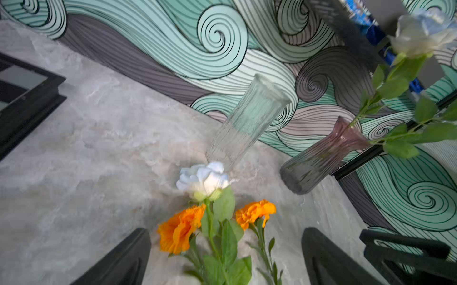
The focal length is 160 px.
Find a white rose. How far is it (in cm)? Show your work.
Position in the image: (202, 179)
Edge pixels: (176, 186), (228, 178)
Size in the image = √((228 - 176)² + (186 - 178)²) = 53 px
Real size ≈ 8.6 cm
Distance = focal length × real size / size in the image = 160 × 8.6 / 53 = 26.0 cm
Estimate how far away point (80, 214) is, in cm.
19.7
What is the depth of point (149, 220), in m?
0.232
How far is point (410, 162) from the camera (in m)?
0.620
